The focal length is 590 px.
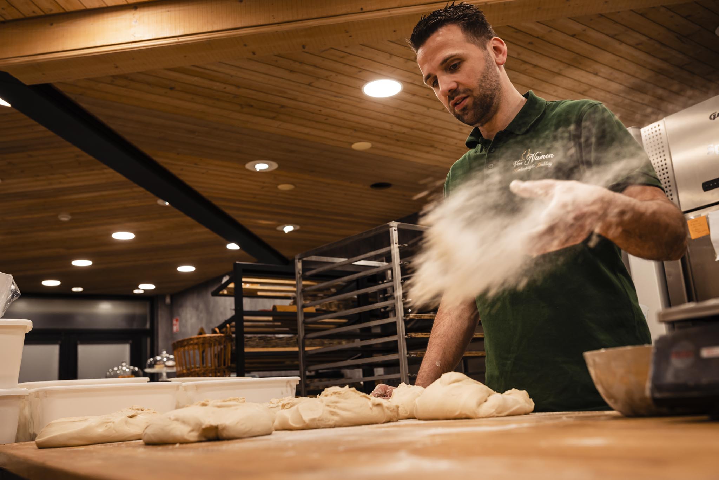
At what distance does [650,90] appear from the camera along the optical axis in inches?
177

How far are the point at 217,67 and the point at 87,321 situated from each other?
8815mm

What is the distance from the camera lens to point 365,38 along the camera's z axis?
321 centimetres

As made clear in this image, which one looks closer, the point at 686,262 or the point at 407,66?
the point at 686,262

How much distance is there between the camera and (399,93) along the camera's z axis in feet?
13.9

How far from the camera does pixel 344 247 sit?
7.69m

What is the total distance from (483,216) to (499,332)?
354mm

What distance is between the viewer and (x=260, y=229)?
7262mm

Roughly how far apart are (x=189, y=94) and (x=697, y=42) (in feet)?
11.2

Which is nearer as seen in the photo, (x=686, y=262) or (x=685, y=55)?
(x=686, y=262)

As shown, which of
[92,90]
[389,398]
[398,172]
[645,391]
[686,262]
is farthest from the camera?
[398,172]

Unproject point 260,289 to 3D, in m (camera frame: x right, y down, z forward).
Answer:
(-0.90, 0.45, 5.36)

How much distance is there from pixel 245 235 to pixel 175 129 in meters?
2.88

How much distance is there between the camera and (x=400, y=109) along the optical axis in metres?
4.50

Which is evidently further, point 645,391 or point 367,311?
point 367,311

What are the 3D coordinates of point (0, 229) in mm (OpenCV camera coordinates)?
(-4095, -116, 6727)

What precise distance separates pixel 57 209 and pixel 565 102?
5900 mm

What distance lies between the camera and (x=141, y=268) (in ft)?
30.7

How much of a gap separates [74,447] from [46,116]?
3260mm

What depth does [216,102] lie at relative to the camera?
4180mm

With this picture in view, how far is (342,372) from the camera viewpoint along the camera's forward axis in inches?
222

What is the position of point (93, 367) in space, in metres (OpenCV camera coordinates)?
(-5.01, 2.39, 11.11)

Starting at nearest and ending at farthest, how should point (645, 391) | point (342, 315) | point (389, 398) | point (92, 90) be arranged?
1. point (645, 391)
2. point (389, 398)
3. point (92, 90)
4. point (342, 315)
